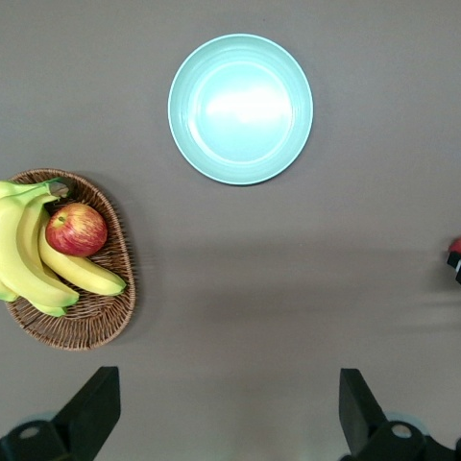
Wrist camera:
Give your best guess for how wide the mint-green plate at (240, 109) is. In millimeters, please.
About 200 mm.
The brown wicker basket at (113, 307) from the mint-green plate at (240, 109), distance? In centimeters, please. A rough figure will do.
Around 35 cm, point to point.
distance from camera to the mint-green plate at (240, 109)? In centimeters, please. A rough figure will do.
Depth: 52 cm.
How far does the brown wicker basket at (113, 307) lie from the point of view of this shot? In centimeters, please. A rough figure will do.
It's 57 cm away.
